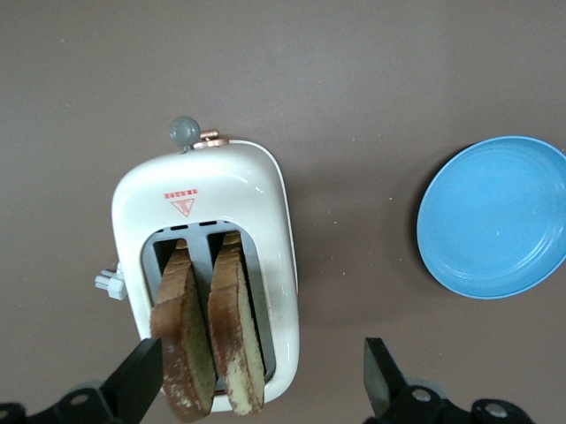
Question: How far do the arm's fingertips sit from the bread slice at column 233, row 329, in centimetres?
Answer: 4.8cm

Question: pointing line of jaws within 4cm of the toaster
Answer: no

Question: Need to align with the blue plate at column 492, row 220: what's my horizontal and vertical correction, in centimetres?
Answer: 26.4cm to the right; 3.4cm up

Question: How far does the hand have to reach forward to get level with the toaster, in centimetres?
Answer: 8.6cm

